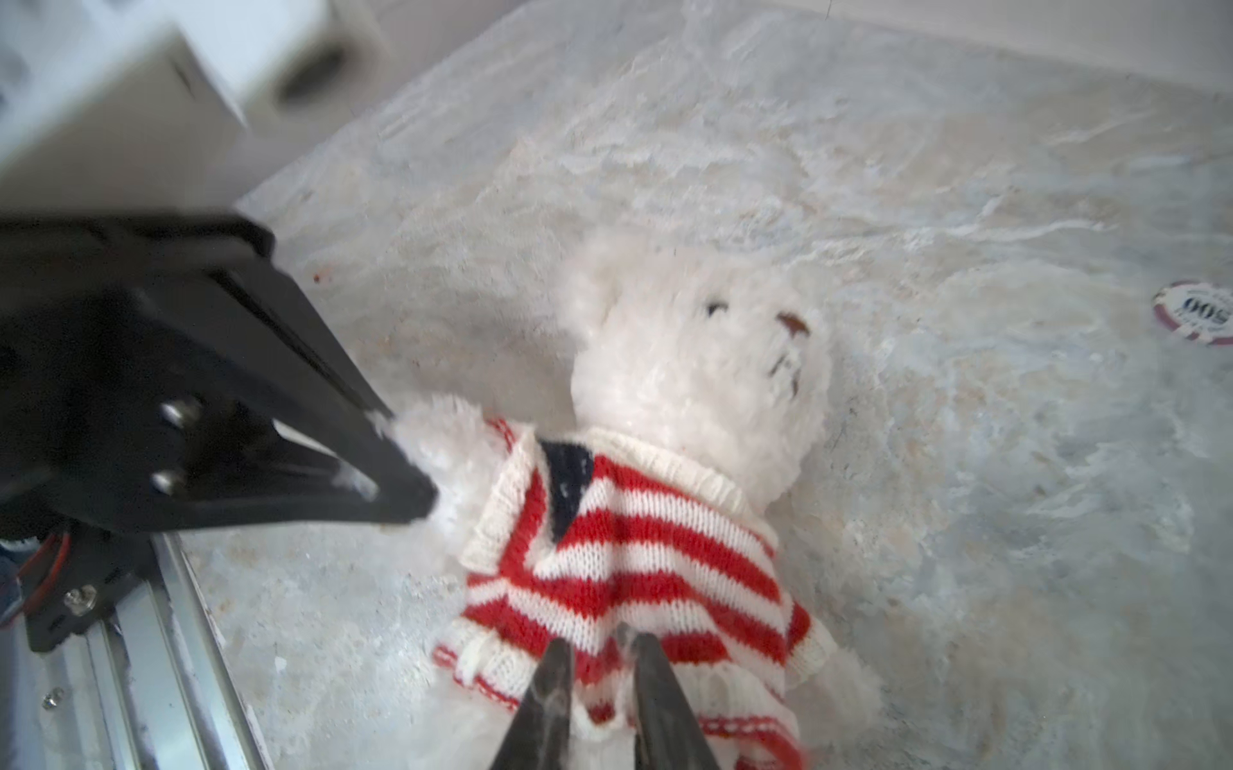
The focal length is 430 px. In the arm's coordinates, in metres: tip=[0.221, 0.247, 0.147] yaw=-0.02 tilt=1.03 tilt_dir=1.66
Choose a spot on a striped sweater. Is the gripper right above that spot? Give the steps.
Striped sweater: at (634, 554)
Where the gripper would land: (605, 669)
Gap right in the picture ~ 0.008 m
Gap up in the picture ~ 0.028 m
Picture right, in the arm's axes = (cos(yaw), sin(yaw)) = (cos(-0.02), sin(-0.02)) = (1.000, -0.020)
Picture up, in the arm's axes = (-sin(yaw), cos(yaw)) = (0.020, 1.000)
Move = gap right * picture right + gap up * picture up = 0.008 * (1.000, -0.020) + 0.028 * (0.020, 1.000) = (0.009, 0.028) m
Goal = tip + move = (0.221, 0.247) + (0.009, 0.028) = (0.230, 0.275) m
Distance to move = sqrt(0.009**2 + 0.028**2) = 0.029 m
Lined up (within 0.02 m)? 0.029 >= 0.02, so no
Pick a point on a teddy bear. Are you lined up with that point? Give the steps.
Teddy bear: at (694, 360)
Where the gripper would land: (605, 669)
Gap right in the picture ~ 0.035 m
Gap up in the picture ~ 0.092 m
Picture right, in the arm's axes = (cos(yaw), sin(yaw)) = (cos(-0.02), sin(-0.02)) = (1.000, -0.020)
Picture up, in the arm's axes = (-sin(yaw), cos(yaw)) = (0.020, 1.000)
Move = gap right * picture right + gap up * picture up = 0.035 * (1.000, -0.020) + 0.092 * (0.020, 1.000) = (0.037, 0.091) m
Goal = tip + move = (0.221, 0.247) + (0.037, 0.091) = (0.258, 0.338) m
Distance to move = sqrt(0.037**2 + 0.091**2) = 0.098 m
Lined up (within 0.02 m)? 0.098 >= 0.02, so no
